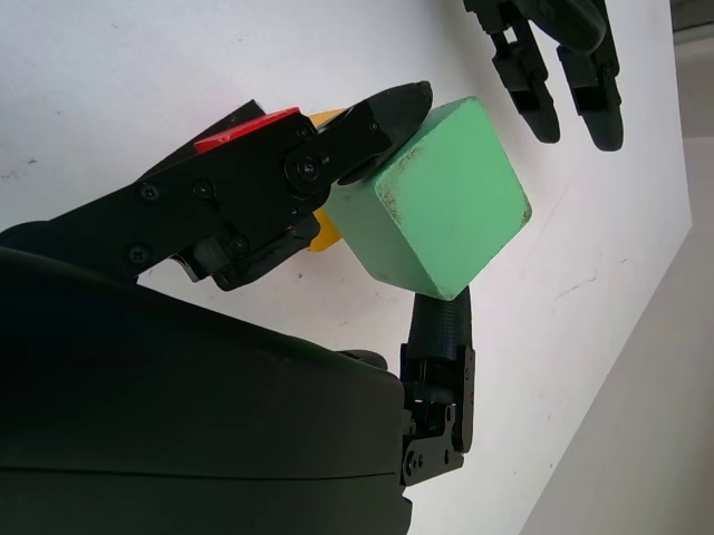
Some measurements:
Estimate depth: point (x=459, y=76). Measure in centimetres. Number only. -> 37.8
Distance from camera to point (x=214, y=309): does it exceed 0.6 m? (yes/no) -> no
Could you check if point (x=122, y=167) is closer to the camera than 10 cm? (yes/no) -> no
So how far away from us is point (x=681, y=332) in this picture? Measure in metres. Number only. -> 0.674
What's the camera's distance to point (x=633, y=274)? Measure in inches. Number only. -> 26.0
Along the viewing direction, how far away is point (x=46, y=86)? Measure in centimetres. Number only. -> 20.9
